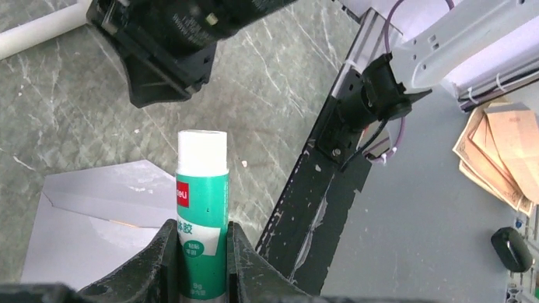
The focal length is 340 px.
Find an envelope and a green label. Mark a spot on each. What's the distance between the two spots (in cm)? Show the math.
Envelope: at (106, 206), depth ≈ 40.5 cm
Green label: at (201, 192), depth ≈ 11.6 cm
Gap across the image ≈ 13.3 cm
Depth gap = 40.5 - 11.6 = 28.9 cm
Total distance = sqrt(gap across the image^2 + depth gap^2) = sqrt(13.3^2 + 28.9^2) = 31.8 cm
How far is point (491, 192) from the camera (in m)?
0.699
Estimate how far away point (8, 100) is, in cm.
40.1
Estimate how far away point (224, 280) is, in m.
0.083
